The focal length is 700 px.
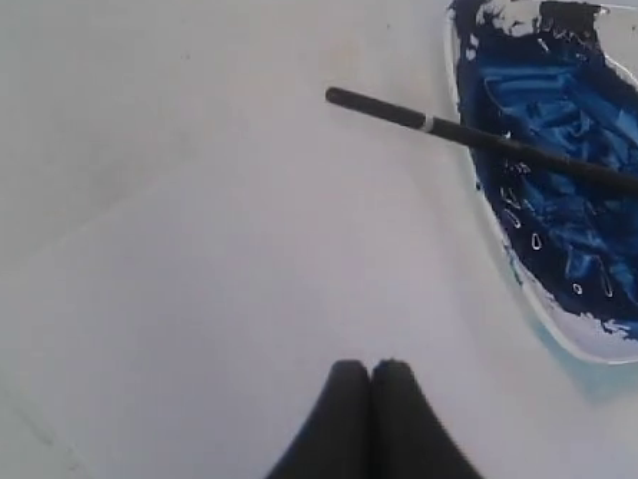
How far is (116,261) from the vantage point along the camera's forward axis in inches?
11.06

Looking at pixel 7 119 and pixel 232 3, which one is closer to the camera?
pixel 7 119

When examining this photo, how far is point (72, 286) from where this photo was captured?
26.9 centimetres

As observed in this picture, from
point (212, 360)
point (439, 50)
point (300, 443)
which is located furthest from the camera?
point (439, 50)

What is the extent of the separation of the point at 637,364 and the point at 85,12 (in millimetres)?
341

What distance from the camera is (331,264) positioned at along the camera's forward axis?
325 mm

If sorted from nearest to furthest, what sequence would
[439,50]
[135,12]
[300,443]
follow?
[300,443] → [135,12] → [439,50]

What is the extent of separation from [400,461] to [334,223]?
0.252m

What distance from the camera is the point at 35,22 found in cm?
30.7

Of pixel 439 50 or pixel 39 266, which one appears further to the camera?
pixel 439 50

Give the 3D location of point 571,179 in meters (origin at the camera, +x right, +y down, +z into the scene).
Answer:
(0.155, -0.037, 0.426)

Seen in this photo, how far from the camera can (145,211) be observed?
29.5 cm

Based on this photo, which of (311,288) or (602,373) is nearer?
(311,288)

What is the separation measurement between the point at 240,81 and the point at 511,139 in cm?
16.3

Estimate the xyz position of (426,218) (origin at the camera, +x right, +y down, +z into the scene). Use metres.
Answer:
(0.056, -0.011, 0.363)

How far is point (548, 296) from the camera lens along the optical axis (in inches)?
14.57

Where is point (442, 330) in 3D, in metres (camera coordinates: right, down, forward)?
(0.060, 0.044, 0.341)

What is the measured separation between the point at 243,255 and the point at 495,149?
0.543ft

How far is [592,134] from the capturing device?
1.477ft

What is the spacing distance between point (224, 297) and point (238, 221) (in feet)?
0.120

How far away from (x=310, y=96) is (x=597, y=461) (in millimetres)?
235

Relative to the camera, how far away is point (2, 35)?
29.9 cm

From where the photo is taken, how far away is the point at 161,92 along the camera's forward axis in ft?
1.054
